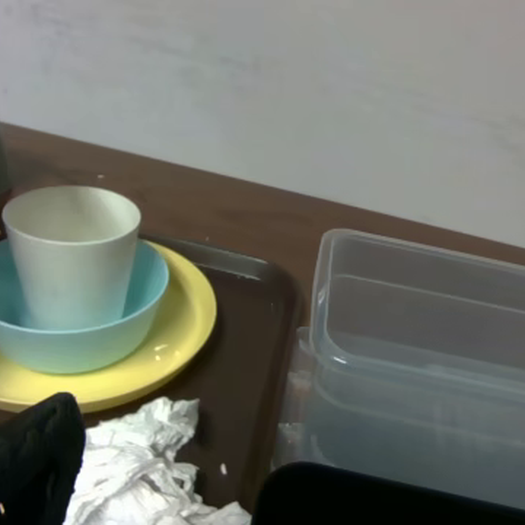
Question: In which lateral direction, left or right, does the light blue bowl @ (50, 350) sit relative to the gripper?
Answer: left

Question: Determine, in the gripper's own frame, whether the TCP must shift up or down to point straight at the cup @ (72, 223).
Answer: down

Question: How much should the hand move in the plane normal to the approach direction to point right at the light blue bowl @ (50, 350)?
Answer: 0.148 m to the left / 0.089 m down

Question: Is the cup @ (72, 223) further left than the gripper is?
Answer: yes

